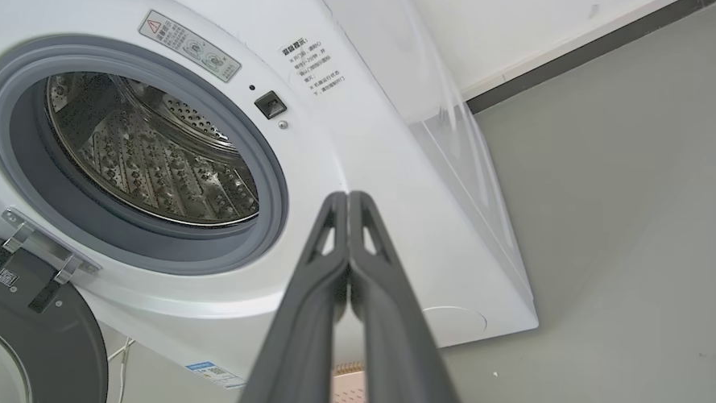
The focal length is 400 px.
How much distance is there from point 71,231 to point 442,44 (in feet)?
2.573

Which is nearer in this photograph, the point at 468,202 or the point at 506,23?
the point at 468,202

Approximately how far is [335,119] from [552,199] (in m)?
0.519

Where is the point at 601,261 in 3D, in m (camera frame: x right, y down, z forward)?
(0.353, 0.087, 0.589)

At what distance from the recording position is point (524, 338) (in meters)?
0.582

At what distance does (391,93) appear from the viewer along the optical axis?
338 mm

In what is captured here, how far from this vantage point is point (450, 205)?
400 millimetres

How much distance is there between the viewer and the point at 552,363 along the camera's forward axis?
21.24 inches

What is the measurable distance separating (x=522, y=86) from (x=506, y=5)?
197mm

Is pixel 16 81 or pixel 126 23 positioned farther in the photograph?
pixel 16 81

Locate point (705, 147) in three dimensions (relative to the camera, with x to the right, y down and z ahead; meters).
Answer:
(0.528, -0.081, 0.603)

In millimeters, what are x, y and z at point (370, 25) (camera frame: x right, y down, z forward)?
(12, -165, 363)

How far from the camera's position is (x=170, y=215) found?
62.9 centimetres

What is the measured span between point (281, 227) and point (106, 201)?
0.290 m

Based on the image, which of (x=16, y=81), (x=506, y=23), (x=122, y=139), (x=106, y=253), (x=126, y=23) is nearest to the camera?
(x=126, y=23)

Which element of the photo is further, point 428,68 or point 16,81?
point 428,68

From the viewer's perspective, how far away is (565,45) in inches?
33.20

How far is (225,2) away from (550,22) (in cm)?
78.0

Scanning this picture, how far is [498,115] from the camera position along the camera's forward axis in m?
0.936

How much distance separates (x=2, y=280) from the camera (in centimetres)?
47.5

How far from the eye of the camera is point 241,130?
371 millimetres

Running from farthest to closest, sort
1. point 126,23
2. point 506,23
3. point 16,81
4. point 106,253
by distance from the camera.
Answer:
point 506,23
point 106,253
point 16,81
point 126,23

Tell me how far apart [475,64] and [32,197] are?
858mm
